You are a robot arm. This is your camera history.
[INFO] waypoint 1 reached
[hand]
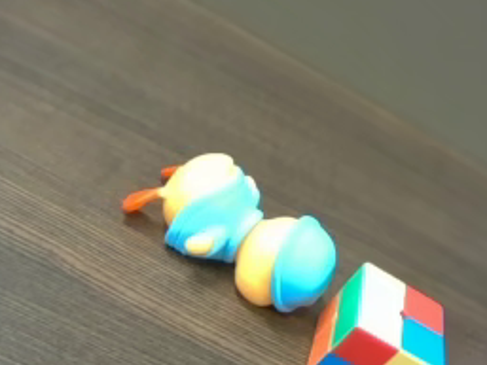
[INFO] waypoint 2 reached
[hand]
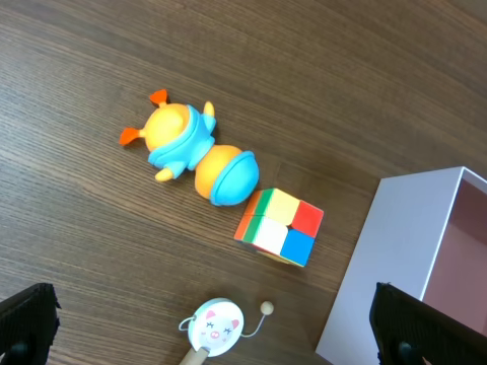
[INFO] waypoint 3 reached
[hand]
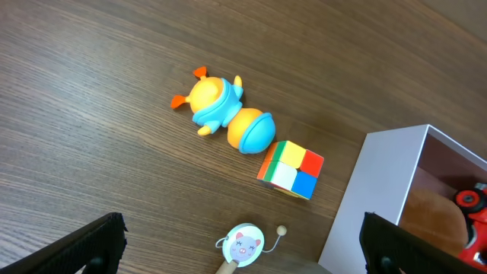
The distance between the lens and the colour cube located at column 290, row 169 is 26.4 centimetres.
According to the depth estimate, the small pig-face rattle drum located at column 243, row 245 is 27.4 centimetres from the camera.
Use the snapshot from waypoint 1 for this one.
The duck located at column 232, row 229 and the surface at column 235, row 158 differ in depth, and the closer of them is the duck located at column 232, row 229.
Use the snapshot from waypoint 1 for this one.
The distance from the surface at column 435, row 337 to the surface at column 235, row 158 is 19.2 centimetres.
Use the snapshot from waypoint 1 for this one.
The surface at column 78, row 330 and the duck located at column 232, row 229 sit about 9.9 centimetres from each other.
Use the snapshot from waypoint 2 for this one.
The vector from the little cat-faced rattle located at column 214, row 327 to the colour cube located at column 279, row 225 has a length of 10.1 centimetres.
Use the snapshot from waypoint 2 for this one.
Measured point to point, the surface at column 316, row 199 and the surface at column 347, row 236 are 5.1 centimetres apart.
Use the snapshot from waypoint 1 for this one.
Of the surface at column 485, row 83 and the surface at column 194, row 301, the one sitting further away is the surface at column 485, row 83.
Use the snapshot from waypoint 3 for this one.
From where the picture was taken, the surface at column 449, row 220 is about 27.3 centimetres away.
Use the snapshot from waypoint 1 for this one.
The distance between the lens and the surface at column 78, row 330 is 28.0 centimetres.
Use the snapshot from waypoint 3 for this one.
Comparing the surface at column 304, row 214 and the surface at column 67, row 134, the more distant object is the surface at column 304, row 214.
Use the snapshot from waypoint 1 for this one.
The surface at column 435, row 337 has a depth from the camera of 31.2 centimetres.
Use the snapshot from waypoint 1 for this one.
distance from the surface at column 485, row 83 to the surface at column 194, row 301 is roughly 41.8 centimetres
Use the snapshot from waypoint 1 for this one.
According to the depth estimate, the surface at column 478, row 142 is 64.1 centimetres from the camera.
